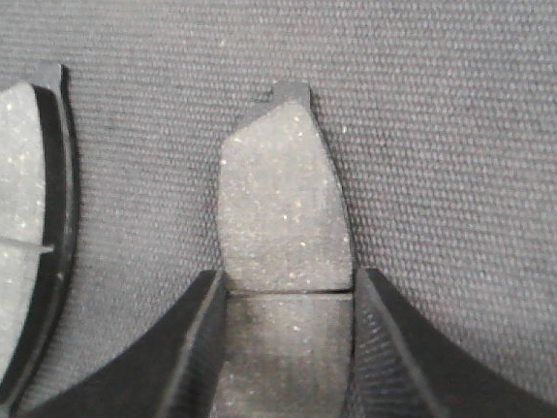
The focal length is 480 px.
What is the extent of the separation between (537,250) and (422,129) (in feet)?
0.14

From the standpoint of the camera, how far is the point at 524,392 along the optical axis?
0.07 metres

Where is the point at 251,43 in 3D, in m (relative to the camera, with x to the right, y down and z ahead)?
(-0.008, -0.051, 0.146)

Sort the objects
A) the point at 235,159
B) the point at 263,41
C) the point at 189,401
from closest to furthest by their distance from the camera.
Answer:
the point at 189,401
the point at 235,159
the point at 263,41

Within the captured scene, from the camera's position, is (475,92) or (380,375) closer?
(380,375)

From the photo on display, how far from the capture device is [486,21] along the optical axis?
0.416ft

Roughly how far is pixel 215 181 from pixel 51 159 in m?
0.05

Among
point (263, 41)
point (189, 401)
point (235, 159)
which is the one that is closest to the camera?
point (189, 401)

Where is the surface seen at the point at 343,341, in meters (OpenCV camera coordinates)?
(0.016, 0.032, 0.120)

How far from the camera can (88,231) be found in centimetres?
16.2

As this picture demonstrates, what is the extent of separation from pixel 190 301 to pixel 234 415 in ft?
0.13

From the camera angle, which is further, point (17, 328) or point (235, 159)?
point (17, 328)

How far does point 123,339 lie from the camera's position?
0.16m

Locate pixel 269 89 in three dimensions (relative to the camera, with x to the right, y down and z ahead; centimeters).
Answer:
(-0.3, -3.6, 14.4)

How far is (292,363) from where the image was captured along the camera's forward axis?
12.2 centimetres

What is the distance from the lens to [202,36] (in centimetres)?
15.0

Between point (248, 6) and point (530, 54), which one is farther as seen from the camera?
point (248, 6)

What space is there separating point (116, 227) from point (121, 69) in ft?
0.17

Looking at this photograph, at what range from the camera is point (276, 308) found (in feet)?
0.40

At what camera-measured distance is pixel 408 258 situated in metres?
0.13

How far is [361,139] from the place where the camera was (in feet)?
0.45

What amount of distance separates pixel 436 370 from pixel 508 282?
0.202 ft

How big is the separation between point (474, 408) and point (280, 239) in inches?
2.50
